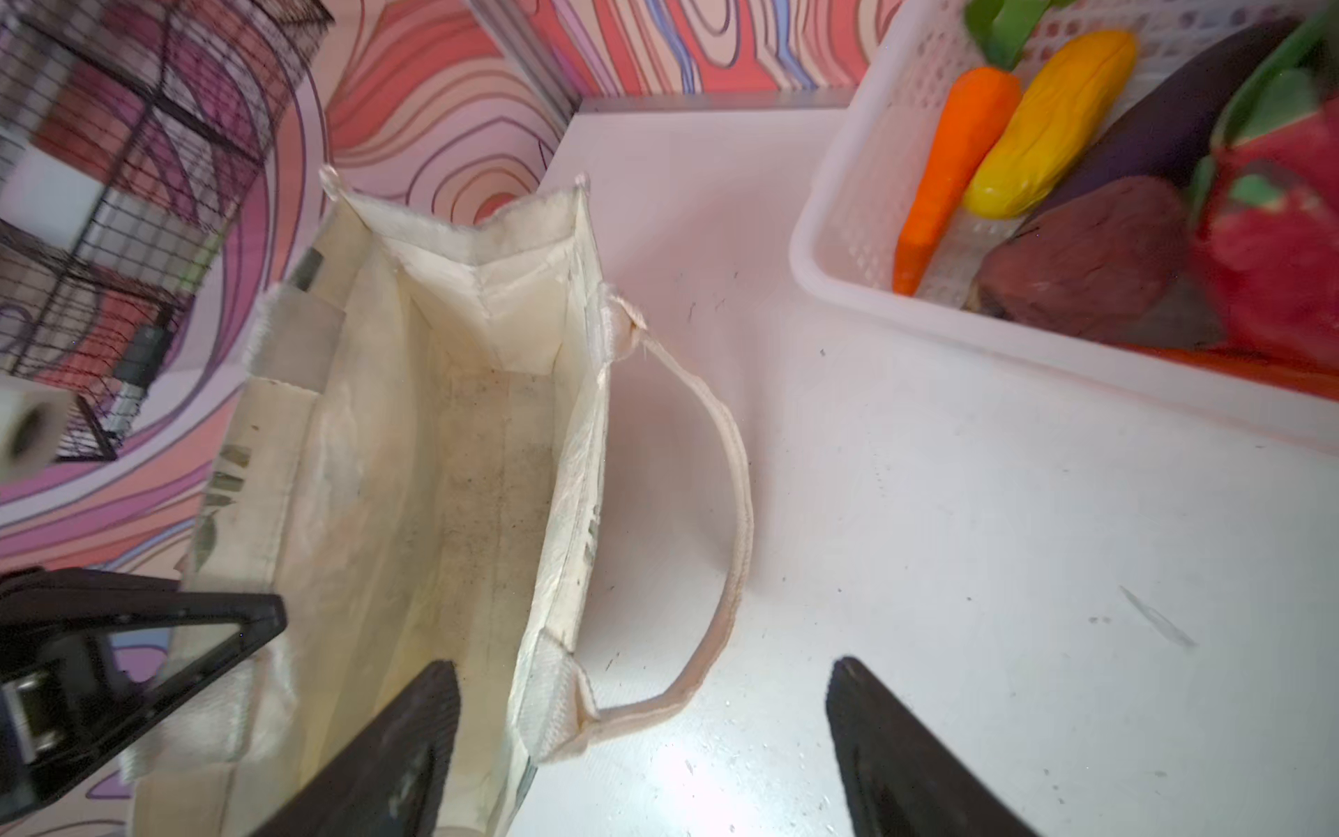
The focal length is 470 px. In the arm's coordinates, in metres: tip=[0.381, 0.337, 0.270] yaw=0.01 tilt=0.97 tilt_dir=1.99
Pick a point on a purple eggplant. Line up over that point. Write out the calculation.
Purple eggplant: pixel (1174, 123)
Going straight down, the gripper lands at: (838, 642)
Offset right in the image ~ 0.212 m
Offset up in the image ~ 0.237 m
Image right, in the arm's axes = (cos(yaw), sin(yaw)) = (cos(0.01), sin(0.01)) = (1.000, 0.010)
Image up, in the arm's axes = (-sin(yaw), cos(yaw)) = (-0.010, 1.000)
Move = offset right * image right + offset up * image up = 0.212 * (1.000, 0.010) + 0.237 * (-0.010, 1.000) = (0.210, 0.239) m
New position = tip + move = (0.381, 0.337) + (0.210, 0.239) = (0.591, 0.576) m
Distance to move = sqrt(0.210**2 + 0.239**2) = 0.318 m
Lined up already (within 0.02 m)? 0.318 >= 0.02, so no
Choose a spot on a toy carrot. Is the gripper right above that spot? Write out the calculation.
Toy carrot: pixel (949, 159)
Going straight down, the gripper lands at: (838, 642)
Offset right in the image ~ 0.119 m
Offset up in the image ~ 0.269 m
Image right, in the arm's axes = (cos(yaw), sin(yaw)) = (cos(0.01), sin(0.01)) = (1.000, 0.010)
Image up, in the arm's axes = (-sin(yaw), cos(yaw)) = (-0.010, 1.000)
Move = offset right * image right + offset up * image up = 0.119 * (1.000, 0.010) + 0.269 * (-0.010, 1.000) = (0.116, 0.270) m
New position = tip + move = (0.381, 0.337) + (0.116, 0.270) = (0.497, 0.607) m
Distance to move = sqrt(0.116**2 + 0.270**2) = 0.294 m
Lined up (within 0.02 m)? 0.294 >= 0.02, so no
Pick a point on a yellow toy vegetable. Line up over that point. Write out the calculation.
Yellow toy vegetable: pixel (1050, 123)
Going straight down, the gripper lands at: (838, 642)
Offset right in the image ~ 0.169 m
Offset up in the image ~ 0.265 m
Image right, in the arm's axes = (cos(yaw), sin(yaw)) = (cos(0.01), sin(0.01)) = (1.000, 0.010)
Image up, in the arm's axes = (-sin(yaw), cos(yaw)) = (-0.010, 1.000)
Move = offset right * image right + offset up * image up = 0.169 * (1.000, 0.010) + 0.265 * (-0.010, 1.000) = (0.166, 0.267) m
New position = tip + move = (0.381, 0.337) + (0.166, 0.267) = (0.547, 0.604) m
Distance to move = sqrt(0.166**2 + 0.267**2) = 0.314 m
Lined up already (within 0.02 m)? 0.314 >= 0.02, so no
